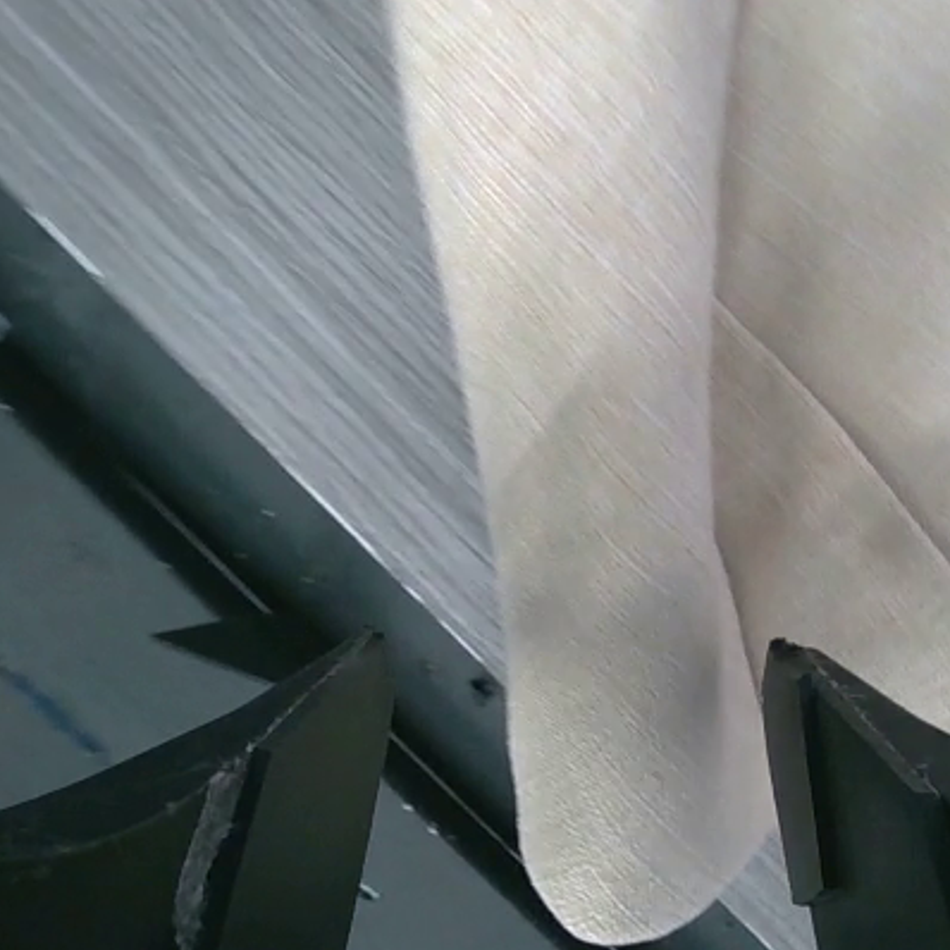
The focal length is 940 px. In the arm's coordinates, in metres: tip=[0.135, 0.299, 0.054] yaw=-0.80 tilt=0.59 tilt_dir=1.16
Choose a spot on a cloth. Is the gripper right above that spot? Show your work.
Cloth: at (908, 323)
Spot straight below the gripper: (592, 649)
Gap right in the image ≈ 0.047 m
Gap up in the image ≈ 0.052 m
Image right, in the arm's axes = (cos(yaw), sin(yaw)) = (cos(-0.80), sin(-0.80)) = (0.697, -0.717)
Image up, in the arm's axes = (-sin(yaw), cos(yaw)) = (0.717, 0.697)
Move = gap right * image right + gap up * image up = 0.047 * (0.697, -0.717) + 0.052 * (0.717, 0.697) = (0.070, 0.003) m
Goal = tip + move = (0.135, 0.299) + (0.070, 0.003) = (0.205, 0.302) m
Distance to move = sqrt(0.070^2 + 0.003^2) = 0.070 m
Lined up (within 0.02 m)? 0.070 >= 0.02, so no
